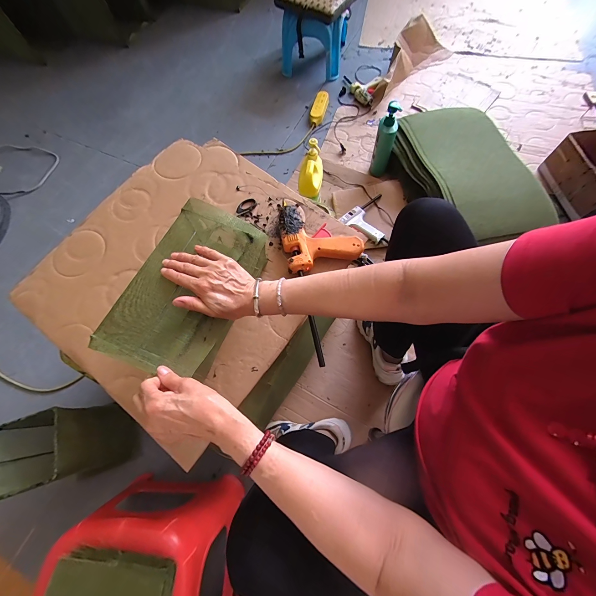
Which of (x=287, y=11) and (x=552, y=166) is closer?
(x=552, y=166)

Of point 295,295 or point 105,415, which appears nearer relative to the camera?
point 295,295

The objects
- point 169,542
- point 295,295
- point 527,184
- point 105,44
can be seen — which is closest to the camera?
point 295,295

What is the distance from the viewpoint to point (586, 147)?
35.63 inches

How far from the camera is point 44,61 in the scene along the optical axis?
1.493 m

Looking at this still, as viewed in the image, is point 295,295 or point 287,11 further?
point 287,11

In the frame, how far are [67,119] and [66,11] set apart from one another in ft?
2.851

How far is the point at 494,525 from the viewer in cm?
22.2

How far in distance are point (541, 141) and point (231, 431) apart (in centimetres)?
158.0

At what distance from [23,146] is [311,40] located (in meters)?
1.368

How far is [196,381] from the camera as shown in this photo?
13.12 inches

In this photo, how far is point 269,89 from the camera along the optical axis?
1.263 metres

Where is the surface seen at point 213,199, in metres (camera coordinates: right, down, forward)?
(-0.201, -0.234, 0.633)

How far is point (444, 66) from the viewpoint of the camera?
127.1cm

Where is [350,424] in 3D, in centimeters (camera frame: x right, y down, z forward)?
(14.7, 35.7, 74.8)

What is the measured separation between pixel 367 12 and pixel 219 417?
1.994 meters

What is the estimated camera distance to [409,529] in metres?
0.266

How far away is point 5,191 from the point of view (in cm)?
110.4

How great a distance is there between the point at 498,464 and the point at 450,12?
2.151 meters

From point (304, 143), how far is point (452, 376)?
42.77 inches

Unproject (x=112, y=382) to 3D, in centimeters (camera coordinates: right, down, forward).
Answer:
(-34.6, 15.8, 49.6)

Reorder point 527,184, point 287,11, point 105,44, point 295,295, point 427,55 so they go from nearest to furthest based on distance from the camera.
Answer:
1. point 295,295
2. point 527,184
3. point 287,11
4. point 427,55
5. point 105,44

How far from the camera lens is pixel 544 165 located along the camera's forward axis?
1.021 meters
